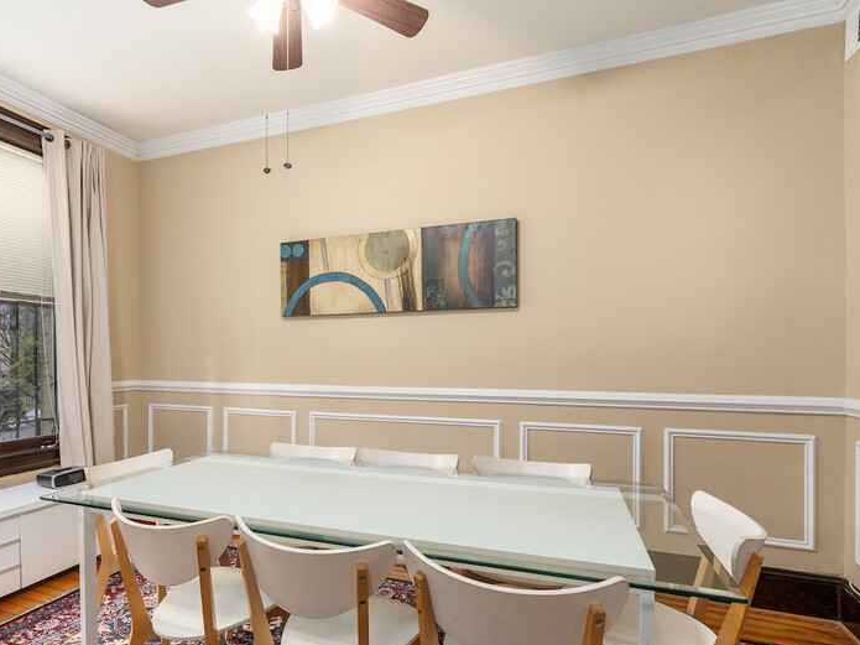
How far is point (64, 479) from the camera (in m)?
3.154
